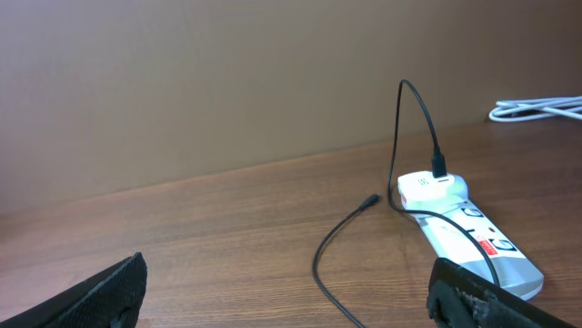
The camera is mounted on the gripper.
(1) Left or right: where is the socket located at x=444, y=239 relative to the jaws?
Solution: right
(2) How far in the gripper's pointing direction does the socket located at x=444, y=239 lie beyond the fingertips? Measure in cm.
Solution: 17.5
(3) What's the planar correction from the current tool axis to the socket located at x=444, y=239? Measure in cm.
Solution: right 16.2; down 12.7
